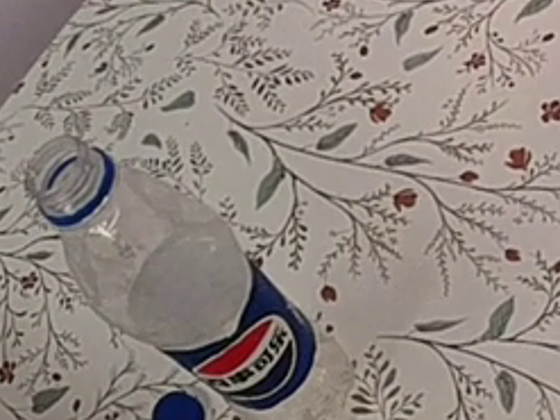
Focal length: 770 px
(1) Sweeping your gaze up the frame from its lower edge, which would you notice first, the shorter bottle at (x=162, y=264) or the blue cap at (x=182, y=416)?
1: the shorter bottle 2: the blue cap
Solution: 2
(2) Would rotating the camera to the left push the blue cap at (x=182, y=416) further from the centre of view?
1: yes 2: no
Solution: 2
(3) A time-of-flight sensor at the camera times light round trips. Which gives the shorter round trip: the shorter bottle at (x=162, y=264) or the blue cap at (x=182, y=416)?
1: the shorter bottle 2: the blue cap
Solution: 1
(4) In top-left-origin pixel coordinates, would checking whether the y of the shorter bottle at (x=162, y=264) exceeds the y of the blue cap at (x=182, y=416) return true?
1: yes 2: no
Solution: 2
